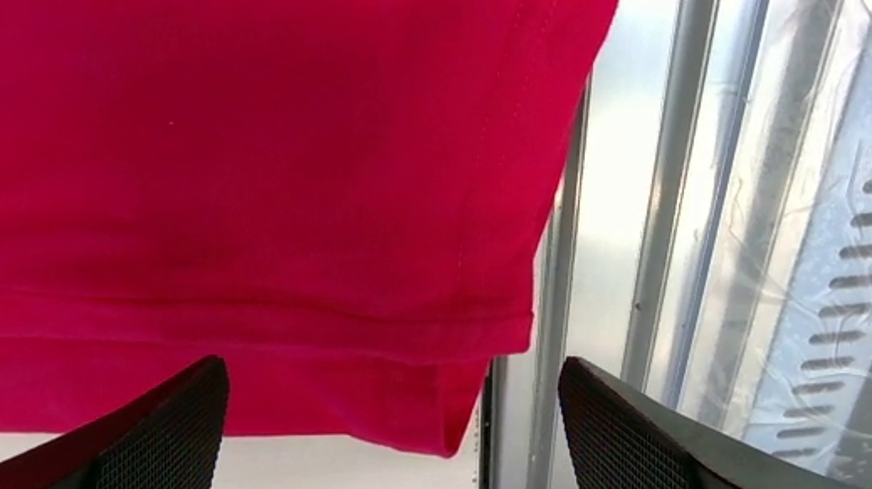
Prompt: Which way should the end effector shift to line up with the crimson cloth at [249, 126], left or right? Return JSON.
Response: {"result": "left"}

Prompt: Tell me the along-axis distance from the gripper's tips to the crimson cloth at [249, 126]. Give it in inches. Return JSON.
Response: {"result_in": 1.8}

